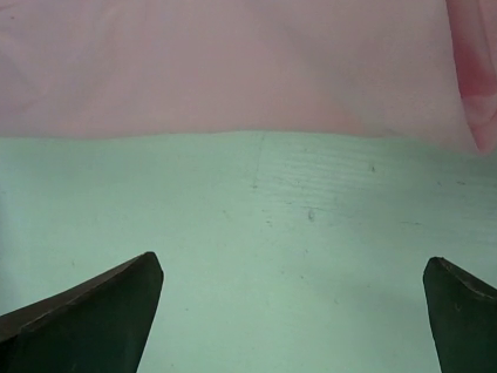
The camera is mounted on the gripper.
> Determine if the end effector, advanced 30 cm along its pointing direction, would still be short of the pink cloth at pixel (77,32). Return a boolean.
False
> How far left or right should I steer the arm to line up with the pink cloth at pixel (77,32) (centimetres)? A rough figure will do. Positive means left.
15
